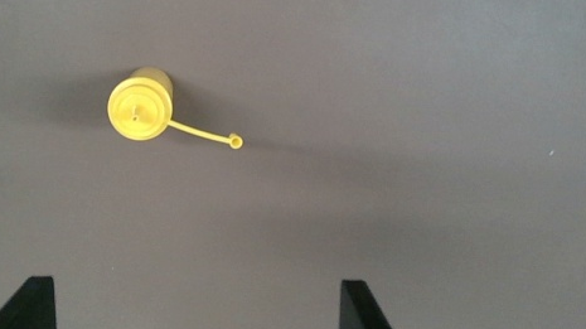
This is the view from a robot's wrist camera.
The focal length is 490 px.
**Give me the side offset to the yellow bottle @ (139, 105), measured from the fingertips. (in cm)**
Left 5.5 centimeters.

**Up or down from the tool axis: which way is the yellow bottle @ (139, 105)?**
Up.

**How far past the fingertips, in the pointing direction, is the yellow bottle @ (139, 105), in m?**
~0.193 meters.

